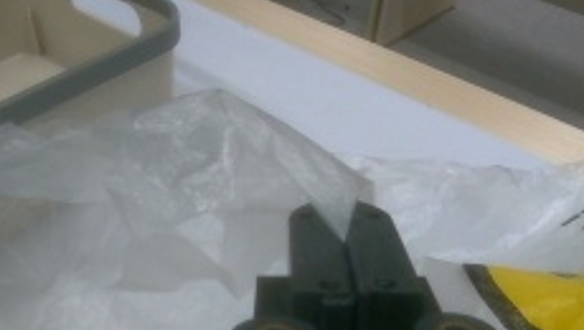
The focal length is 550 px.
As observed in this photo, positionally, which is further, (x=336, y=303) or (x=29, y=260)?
(x=29, y=260)

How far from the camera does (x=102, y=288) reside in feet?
0.97

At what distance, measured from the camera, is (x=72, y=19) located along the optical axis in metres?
0.44

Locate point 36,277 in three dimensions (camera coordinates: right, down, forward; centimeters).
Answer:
(-14.0, 6.2, 29.6)

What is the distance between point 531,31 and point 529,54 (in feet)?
0.63

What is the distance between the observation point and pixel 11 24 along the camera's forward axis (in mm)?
454

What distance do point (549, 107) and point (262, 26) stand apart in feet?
4.86

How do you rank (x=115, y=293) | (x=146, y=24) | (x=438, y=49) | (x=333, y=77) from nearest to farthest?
(x=115, y=293), (x=146, y=24), (x=333, y=77), (x=438, y=49)

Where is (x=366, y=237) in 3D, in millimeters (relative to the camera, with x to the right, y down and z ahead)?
(13, 13, 95)

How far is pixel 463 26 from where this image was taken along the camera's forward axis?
217.7 centimetres

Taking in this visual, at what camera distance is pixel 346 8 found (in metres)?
2.13

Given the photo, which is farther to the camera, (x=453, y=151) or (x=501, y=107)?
(x=501, y=107)

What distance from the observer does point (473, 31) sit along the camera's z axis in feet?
7.05

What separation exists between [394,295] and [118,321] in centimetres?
23.9

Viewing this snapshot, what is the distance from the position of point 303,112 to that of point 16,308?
249 mm

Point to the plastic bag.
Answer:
[166,181]

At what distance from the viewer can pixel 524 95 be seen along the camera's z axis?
1837 mm

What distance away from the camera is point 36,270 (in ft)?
0.98
